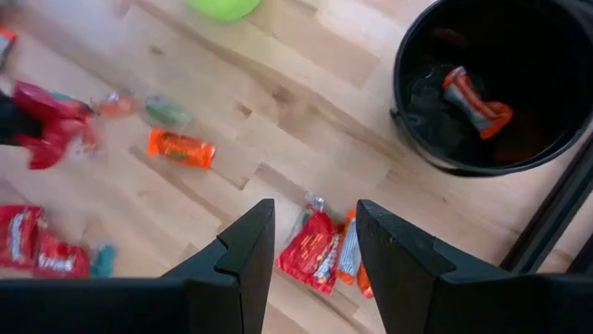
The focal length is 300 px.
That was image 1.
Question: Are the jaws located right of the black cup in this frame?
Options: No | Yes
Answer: No

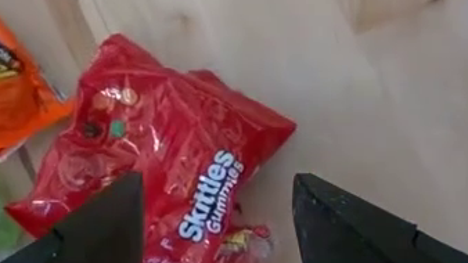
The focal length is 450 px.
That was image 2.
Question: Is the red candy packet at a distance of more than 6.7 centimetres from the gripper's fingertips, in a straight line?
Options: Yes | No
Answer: No

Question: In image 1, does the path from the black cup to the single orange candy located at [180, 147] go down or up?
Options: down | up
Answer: down

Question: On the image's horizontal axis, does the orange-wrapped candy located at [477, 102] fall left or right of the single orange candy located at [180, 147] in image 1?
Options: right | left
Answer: right

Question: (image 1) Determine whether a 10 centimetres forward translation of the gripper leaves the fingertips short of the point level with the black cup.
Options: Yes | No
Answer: Yes

